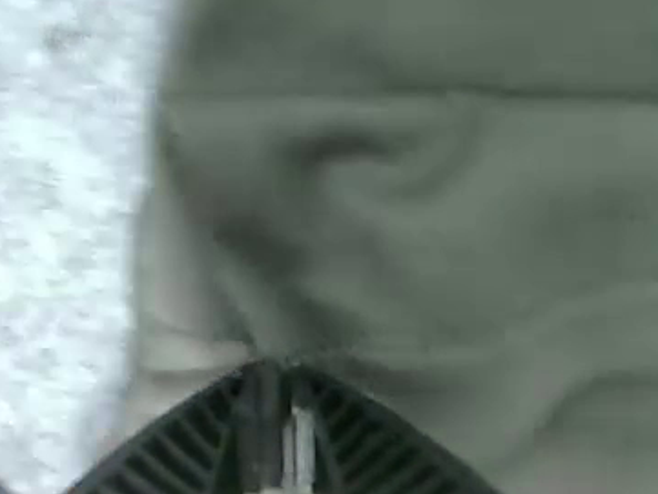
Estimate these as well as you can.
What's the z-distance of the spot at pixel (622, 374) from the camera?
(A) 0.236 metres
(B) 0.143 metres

(B)

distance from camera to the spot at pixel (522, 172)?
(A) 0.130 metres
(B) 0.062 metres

(A)

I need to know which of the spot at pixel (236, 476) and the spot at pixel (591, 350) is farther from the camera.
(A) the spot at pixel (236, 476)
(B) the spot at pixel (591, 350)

(B)

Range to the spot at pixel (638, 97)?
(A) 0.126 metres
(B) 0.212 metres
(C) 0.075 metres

(A)

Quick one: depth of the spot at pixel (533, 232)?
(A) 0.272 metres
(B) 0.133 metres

(B)

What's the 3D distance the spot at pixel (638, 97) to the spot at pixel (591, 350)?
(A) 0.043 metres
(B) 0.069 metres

(A)

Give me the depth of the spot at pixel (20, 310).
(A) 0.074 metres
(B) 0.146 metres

(B)

